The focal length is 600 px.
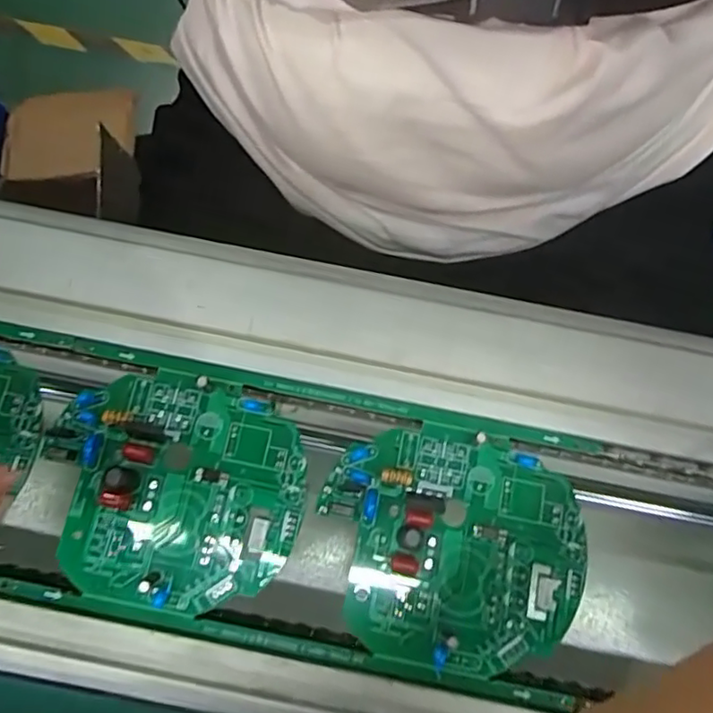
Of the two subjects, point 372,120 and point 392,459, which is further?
point 372,120

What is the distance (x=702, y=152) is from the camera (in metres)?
0.394

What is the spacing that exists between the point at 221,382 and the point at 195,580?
0.074 m

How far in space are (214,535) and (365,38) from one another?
22.4 cm

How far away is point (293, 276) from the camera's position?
0.767 ft

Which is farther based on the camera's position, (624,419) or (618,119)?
(618,119)

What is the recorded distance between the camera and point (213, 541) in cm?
22.0

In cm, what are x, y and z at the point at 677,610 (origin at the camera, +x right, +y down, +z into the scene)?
(16.3, 12.9, 30.6)

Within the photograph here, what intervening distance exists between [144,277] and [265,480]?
0.302 feet

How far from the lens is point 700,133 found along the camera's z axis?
0.380 meters

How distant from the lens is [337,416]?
0.317m

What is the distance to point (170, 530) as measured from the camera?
0.724 ft

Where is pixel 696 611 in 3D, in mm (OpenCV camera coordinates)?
(168, 126, 298)

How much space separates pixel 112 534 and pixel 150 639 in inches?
1.55

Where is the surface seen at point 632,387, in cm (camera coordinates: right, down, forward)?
(10.8, 1.2, 23.5)

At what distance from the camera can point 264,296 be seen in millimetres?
233

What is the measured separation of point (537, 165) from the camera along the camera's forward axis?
0.305 metres

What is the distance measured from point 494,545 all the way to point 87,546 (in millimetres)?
149

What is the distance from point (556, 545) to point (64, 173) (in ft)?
3.025

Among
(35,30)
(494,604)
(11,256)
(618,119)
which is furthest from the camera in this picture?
(35,30)

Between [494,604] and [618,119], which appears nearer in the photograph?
[494,604]

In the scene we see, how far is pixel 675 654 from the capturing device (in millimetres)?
299

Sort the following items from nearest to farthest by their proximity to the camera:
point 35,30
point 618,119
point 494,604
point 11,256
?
1. point 494,604
2. point 11,256
3. point 618,119
4. point 35,30
